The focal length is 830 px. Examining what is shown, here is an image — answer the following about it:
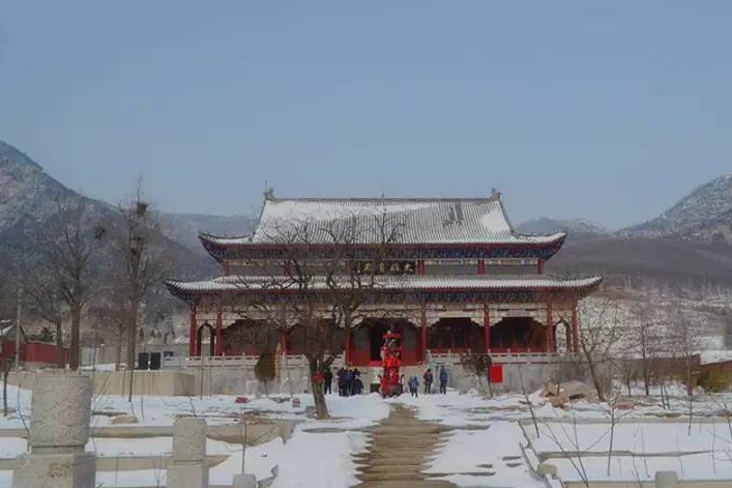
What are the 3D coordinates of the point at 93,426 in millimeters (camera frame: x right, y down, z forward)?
(-5524, 3705, 16973)

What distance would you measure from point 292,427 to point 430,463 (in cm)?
339

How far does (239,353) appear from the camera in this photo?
40737 millimetres

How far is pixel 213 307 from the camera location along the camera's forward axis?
38.9m

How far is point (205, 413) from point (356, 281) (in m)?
5.26

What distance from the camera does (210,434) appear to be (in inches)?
612

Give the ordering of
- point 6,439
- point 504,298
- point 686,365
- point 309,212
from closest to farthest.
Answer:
point 6,439
point 686,365
point 504,298
point 309,212

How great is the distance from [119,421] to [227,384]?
17.7 m

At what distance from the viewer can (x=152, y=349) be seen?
4826 centimetres

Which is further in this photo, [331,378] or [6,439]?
[331,378]

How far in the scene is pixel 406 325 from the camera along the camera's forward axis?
136ft

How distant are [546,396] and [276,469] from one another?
14.0 metres

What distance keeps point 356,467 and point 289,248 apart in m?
13.0

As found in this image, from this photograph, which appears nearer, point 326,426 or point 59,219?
point 326,426

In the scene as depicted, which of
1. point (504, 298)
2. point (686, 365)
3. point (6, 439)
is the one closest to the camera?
point (6, 439)

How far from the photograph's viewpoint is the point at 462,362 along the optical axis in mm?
35523

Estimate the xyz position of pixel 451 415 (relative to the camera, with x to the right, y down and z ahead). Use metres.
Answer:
(2.23, 4.46, 21.26)

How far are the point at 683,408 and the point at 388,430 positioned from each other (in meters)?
8.70

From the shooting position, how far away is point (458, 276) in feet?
134

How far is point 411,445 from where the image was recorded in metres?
15.8

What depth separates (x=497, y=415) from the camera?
20759 mm

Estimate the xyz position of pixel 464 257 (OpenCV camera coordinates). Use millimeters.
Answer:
(4927, 677, 41159)

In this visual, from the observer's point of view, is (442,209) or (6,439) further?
(442,209)
